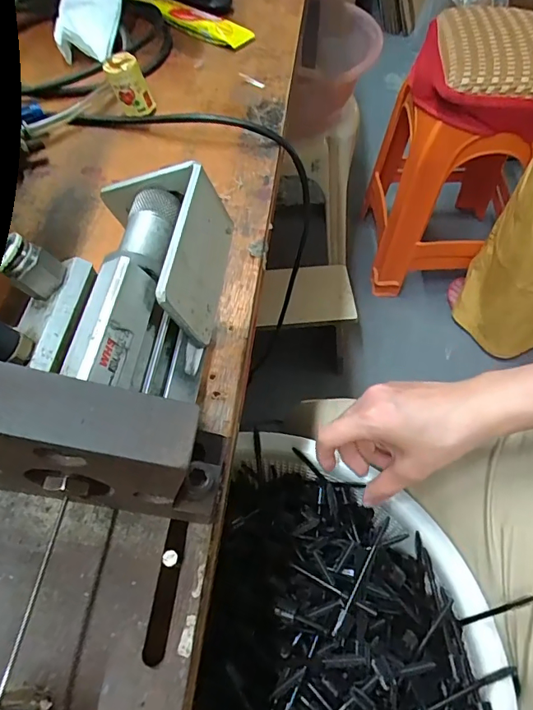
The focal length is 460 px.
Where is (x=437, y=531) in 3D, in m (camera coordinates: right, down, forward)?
(0.137, 0.141, 0.371)

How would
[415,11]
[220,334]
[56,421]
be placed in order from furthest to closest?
[415,11]
[220,334]
[56,421]

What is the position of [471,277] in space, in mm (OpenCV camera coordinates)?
(476, -180, 1076)

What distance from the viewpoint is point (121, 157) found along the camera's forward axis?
0.345 m

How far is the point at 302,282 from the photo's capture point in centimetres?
96.0

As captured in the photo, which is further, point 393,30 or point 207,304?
point 393,30

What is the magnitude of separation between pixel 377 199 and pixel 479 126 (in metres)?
0.413

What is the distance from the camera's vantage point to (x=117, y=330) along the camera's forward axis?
0.150 meters

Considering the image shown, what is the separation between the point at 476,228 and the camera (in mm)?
1340

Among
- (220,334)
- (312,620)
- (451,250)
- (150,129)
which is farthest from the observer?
(451,250)

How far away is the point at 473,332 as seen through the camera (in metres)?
1.085

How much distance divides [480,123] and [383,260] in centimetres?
37.1

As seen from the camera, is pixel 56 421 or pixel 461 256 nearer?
pixel 56 421

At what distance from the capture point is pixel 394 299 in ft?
3.879

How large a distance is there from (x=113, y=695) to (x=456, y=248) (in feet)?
3.647

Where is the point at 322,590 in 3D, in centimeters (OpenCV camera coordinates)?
(3.8, 15.9, 31.4)

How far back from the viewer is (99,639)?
160mm

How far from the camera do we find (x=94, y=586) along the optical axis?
0.167m

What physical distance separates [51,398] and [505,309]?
1047 mm

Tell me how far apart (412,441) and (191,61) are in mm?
377

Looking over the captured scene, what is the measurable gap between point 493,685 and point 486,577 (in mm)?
67

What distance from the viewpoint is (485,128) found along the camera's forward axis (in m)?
0.853

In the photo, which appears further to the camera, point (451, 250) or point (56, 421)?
point (451, 250)
